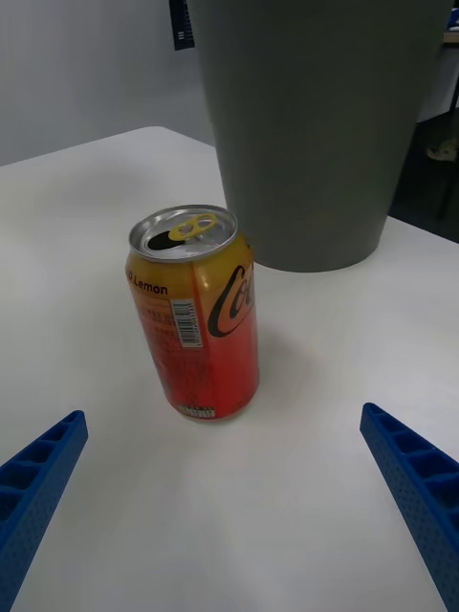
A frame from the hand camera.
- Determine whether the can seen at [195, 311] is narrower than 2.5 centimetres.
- no
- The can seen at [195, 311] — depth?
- around 17.9 centimetres
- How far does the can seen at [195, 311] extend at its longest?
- around 12.9 centimetres
